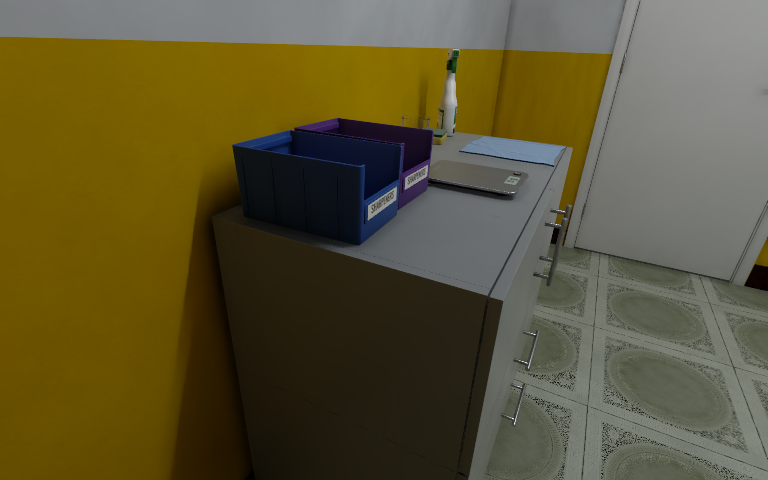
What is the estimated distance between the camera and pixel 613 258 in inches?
94.06

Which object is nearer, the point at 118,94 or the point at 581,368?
the point at 118,94

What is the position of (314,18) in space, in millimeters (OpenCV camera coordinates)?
(-142, -454, 827)

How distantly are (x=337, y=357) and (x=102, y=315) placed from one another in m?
0.35

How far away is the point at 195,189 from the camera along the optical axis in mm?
666

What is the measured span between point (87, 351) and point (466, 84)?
1.71 meters

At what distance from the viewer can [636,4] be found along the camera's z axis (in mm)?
1925

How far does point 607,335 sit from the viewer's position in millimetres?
1737

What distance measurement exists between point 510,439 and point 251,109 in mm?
1191

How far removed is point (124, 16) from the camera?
512mm

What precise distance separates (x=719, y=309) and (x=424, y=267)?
2109mm

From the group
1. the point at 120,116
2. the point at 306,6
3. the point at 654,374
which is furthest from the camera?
the point at 654,374

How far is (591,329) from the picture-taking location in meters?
1.77

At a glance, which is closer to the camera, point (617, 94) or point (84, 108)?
point (84, 108)

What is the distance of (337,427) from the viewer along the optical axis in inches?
29.72

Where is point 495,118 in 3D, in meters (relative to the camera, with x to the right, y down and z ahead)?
(0.671, -0.731, 2.428)

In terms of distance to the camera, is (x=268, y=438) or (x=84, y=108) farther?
(x=268, y=438)

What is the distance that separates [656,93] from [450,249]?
204.4cm

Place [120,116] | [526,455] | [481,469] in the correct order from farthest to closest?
[526,455], [481,469], [120,116]

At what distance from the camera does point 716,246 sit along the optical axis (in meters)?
2.15

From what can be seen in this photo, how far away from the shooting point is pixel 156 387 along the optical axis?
687 mm

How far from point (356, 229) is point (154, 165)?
31.1cm

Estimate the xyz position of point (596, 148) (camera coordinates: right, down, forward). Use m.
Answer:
(1.174, -0.506, 2.229)
